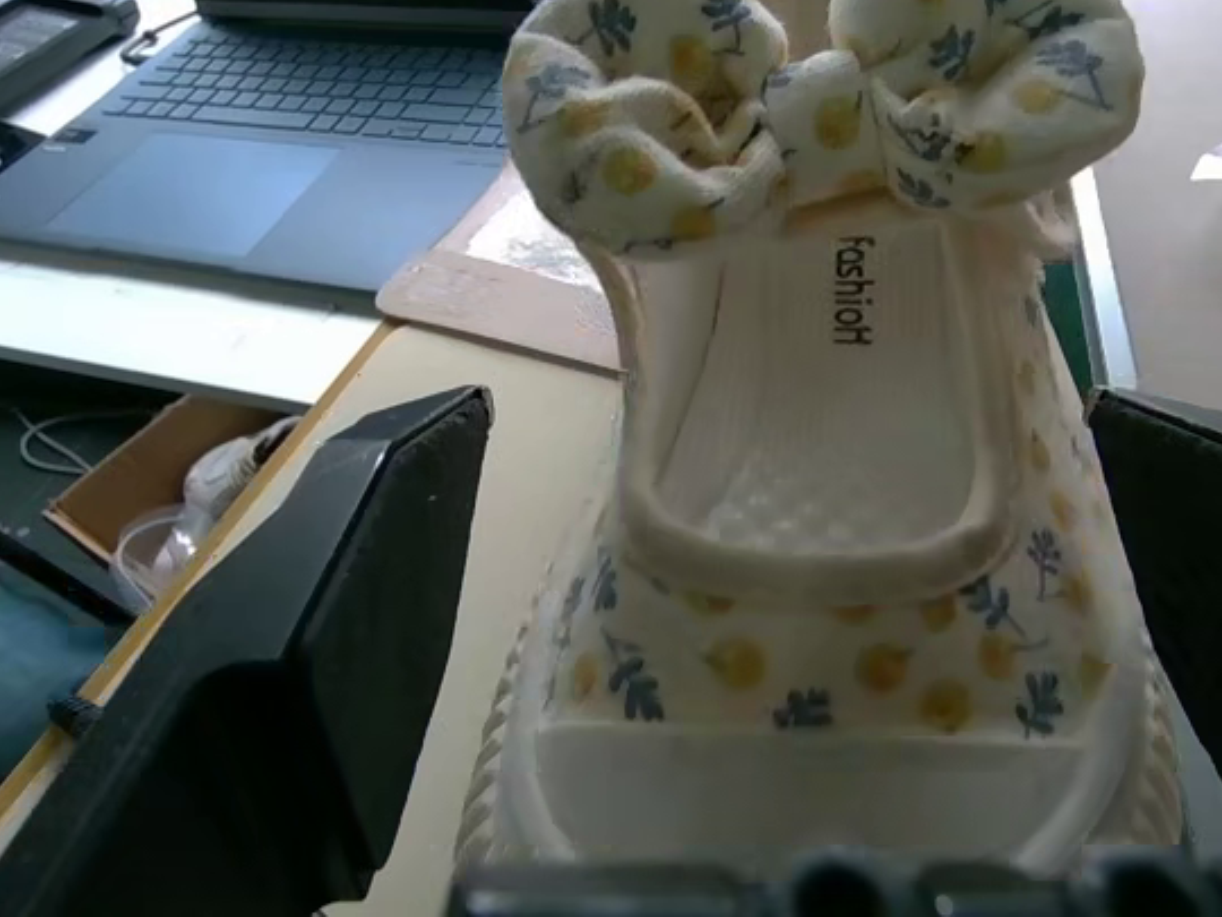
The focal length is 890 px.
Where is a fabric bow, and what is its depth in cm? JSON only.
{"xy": [978, 78], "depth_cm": 9.1}
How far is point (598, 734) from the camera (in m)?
0.101
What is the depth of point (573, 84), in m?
0.091
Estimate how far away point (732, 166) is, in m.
0.094
